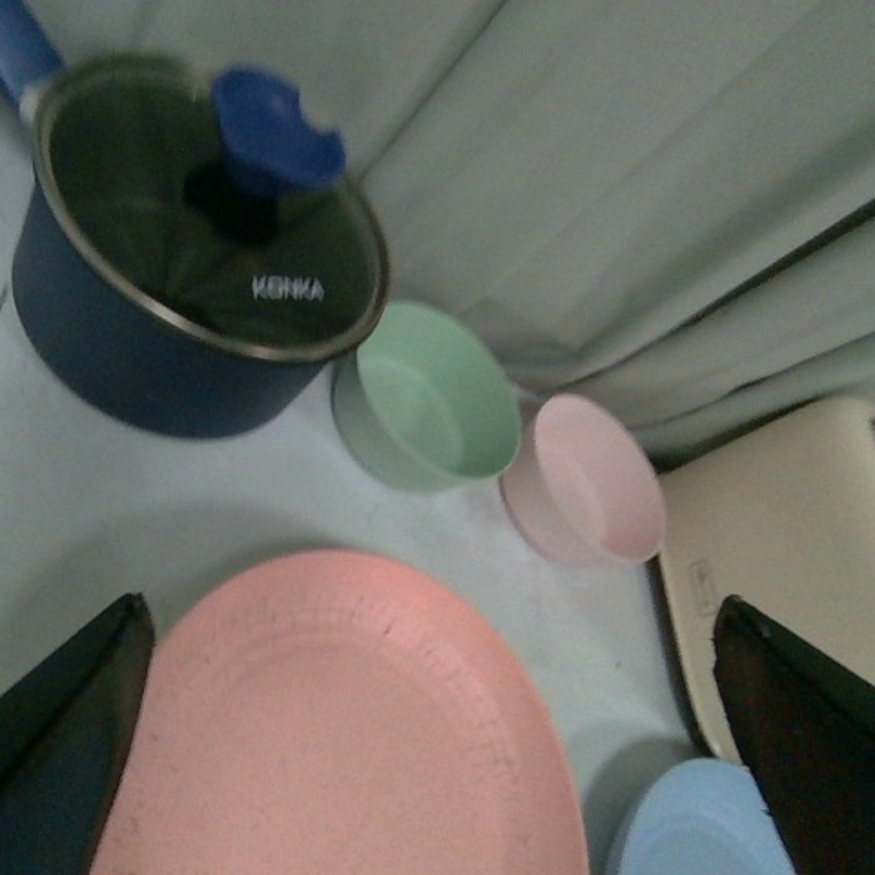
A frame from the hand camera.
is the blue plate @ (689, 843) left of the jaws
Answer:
nope
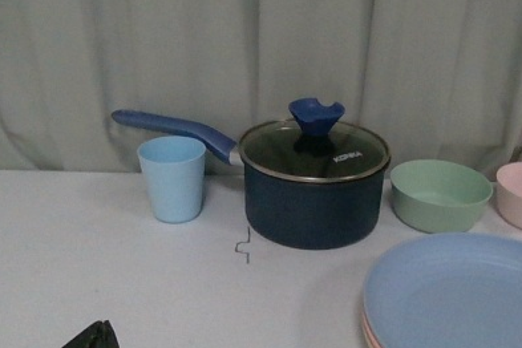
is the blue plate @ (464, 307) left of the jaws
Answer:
nope
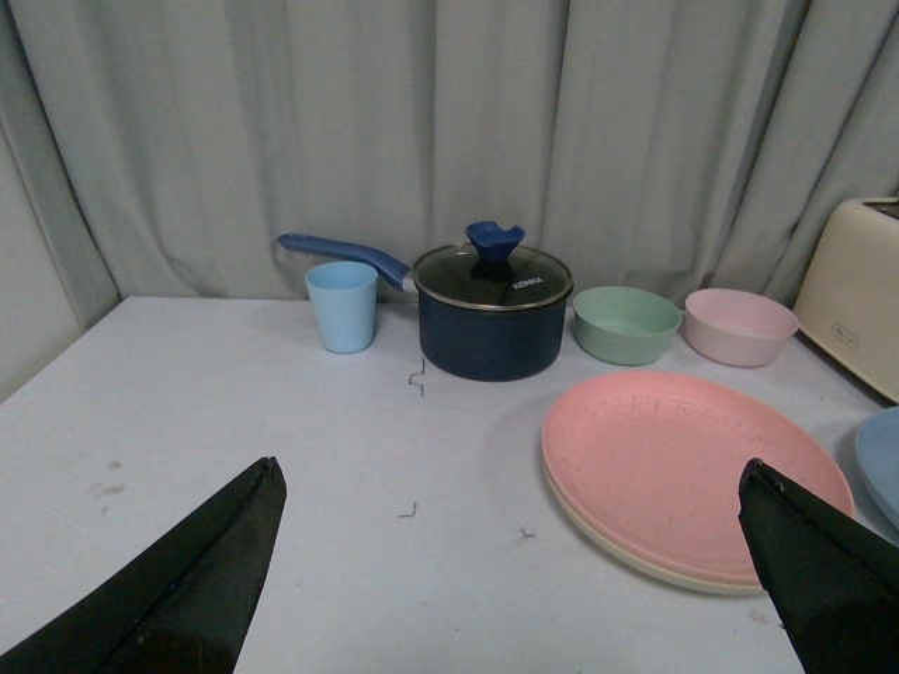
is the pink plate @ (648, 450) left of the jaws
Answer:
nope
